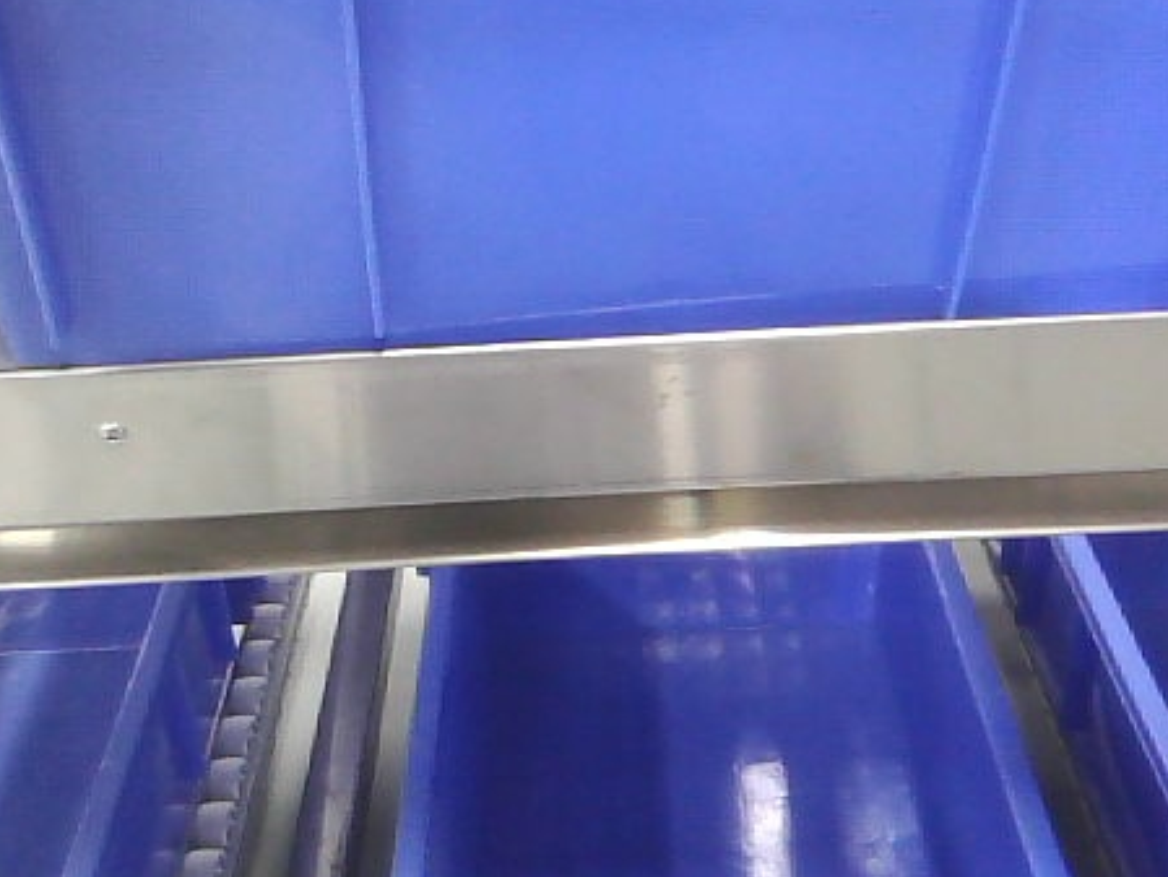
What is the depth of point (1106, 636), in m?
0.807
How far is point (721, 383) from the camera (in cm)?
43.8
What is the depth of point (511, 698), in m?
0.975
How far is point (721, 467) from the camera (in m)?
0.458
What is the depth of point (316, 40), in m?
0.369
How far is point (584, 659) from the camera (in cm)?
101.5
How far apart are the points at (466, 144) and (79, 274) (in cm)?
13.2
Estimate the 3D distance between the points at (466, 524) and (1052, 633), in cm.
60.8
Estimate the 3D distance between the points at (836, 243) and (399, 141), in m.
0.144
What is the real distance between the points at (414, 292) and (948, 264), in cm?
17.7
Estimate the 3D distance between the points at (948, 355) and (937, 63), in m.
0.102
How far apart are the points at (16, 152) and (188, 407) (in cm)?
10.4
